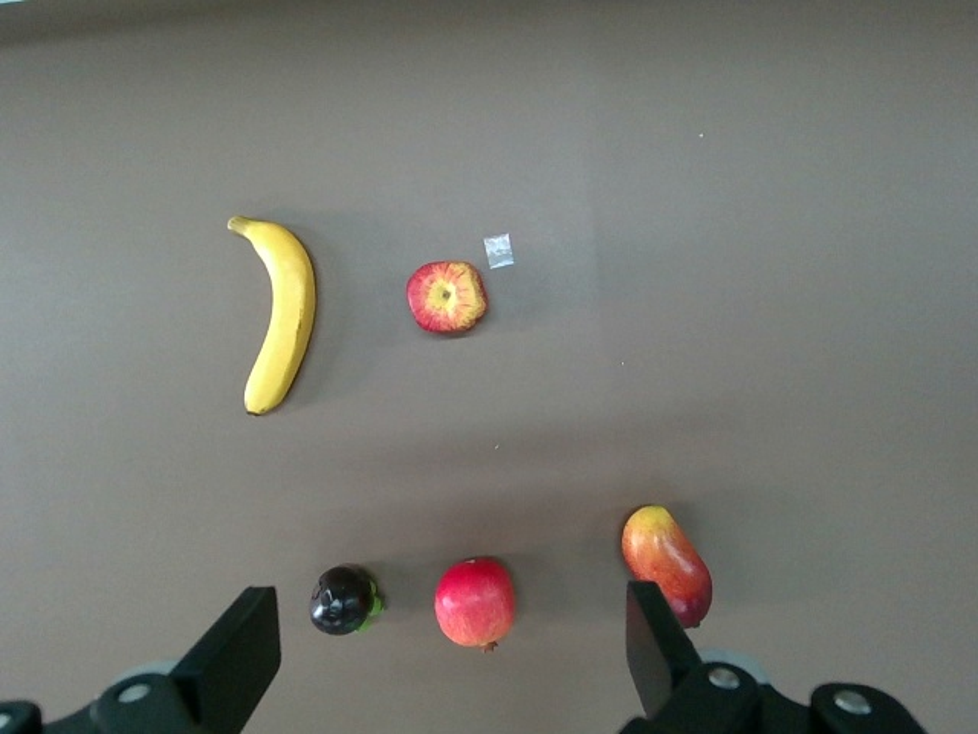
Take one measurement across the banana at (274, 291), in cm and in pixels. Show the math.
Real span ≈ 16.7 cm
Endpoints: (268, 222), (285, 397)
Span in the image = √((285 - 268)² + (397 - 222)²) = 176 px
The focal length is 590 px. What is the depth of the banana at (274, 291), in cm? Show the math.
Distance from the camera = focal length · real span / span in the image = 590 · 16.7 / 176 = 56.0 cm
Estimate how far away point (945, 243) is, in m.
0.544
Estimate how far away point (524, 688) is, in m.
0.610
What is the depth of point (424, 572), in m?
0.602
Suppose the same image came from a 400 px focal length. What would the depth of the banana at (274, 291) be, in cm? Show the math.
Distance from the camera = focal length · real span / span in the image = 400 · 16.7 / 176 = 38.0 cm
